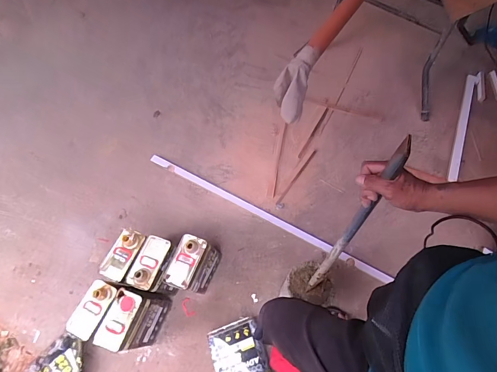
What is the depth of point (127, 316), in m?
1.090
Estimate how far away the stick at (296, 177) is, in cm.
150.8
